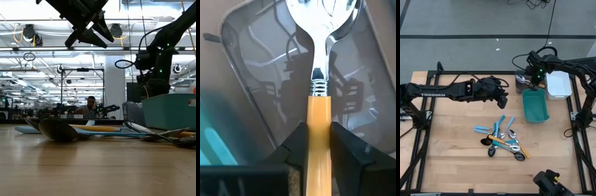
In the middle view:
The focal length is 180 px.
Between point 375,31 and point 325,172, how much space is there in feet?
0.39

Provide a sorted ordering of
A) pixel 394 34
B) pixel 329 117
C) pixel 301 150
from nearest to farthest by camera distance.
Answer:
pixel 301 150
pixel 329 117
pixel 394 34

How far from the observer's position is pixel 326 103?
0.10 m

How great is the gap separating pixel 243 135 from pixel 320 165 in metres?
0.09

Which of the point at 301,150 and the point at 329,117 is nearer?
the point at 301,150

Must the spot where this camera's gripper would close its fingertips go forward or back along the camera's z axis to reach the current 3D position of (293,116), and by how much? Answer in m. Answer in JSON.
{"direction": "forward", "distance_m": 0.053}

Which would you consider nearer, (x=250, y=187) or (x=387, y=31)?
(x=250, y=187)

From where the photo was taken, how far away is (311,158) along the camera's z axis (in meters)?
0.10

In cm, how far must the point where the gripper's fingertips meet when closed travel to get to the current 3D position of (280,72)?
6.9

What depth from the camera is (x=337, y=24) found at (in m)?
0.12

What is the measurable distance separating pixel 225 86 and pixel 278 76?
0.05 meters

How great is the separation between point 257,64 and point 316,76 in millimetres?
72

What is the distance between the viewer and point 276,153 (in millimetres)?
66

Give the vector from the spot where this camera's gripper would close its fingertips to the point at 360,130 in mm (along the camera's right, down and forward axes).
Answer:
(46, 11, 54)

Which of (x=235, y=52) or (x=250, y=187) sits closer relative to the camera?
(x=250, y=187)

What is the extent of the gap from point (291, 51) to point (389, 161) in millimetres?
117

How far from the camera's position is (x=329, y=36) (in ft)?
0.38

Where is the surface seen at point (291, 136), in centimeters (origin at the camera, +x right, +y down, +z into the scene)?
(-0.3, 1.8, 8.3)

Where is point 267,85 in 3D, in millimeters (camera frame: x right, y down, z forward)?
(-27, -11, 158)

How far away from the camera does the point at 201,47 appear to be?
15.5 centimetres

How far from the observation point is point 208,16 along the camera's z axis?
0.496 feet

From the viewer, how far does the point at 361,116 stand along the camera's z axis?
0.16m

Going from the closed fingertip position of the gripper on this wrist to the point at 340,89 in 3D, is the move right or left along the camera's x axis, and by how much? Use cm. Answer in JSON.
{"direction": "right", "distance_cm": 2.5}

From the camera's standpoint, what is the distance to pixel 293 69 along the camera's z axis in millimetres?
155

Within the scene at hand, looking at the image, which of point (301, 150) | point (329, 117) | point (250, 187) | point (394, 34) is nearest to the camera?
point (250, 187)

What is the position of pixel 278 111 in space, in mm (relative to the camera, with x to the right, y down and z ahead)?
(-18, 13, 162)

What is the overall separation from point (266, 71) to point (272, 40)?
0.03 m
